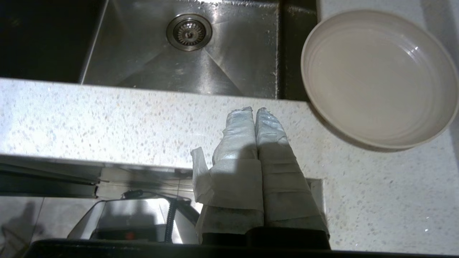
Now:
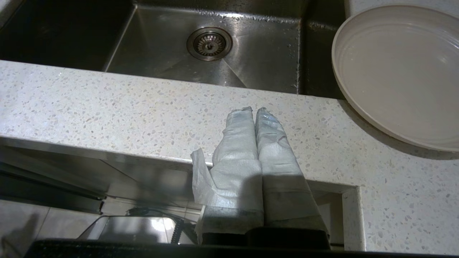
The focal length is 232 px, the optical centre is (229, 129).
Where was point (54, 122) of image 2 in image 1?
[53, 137]
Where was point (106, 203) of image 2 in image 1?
[100, 187]
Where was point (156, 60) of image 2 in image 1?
[137, 51]
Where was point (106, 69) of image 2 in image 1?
[87, 67]
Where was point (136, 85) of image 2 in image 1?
[124, 98]
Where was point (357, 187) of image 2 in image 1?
[321, 180]
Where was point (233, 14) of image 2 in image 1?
[211, 0]
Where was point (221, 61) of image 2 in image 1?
[202, 50]
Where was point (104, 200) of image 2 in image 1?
[97, 185]
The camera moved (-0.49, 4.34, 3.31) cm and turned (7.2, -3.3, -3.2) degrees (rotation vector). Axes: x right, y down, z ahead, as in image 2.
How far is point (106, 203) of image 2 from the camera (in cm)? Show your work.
In image 1: (100, 187)
Lens distortion: small
Without the rotation = (100, 187) rotated by (-7.2, 3.3, 3.2) degrees = (109, 210)
Shift in y = 210 - 203 = 7 px, too small to triangulate
Estimated depth ≈ 106.0 cm
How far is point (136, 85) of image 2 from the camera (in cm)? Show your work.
In image 1: (124, 98)
Lens distortion: small
Without the rotation = (124, 98) rotated by (-7.2, 3.3, 3.2) degrees = (142, 122)
Shift in y = 122 - 85 = 37 px
Pixels from centre = 122 - 129 = -7 px
Depth = (focal length * move down - pixels from centre * move ahead) / shift = (232 * 4.34 - (-7) * 3.31) / 37 = (1006.88 - (-23.17)) / 37 = 1030.05 / 37 = 27.8 cm
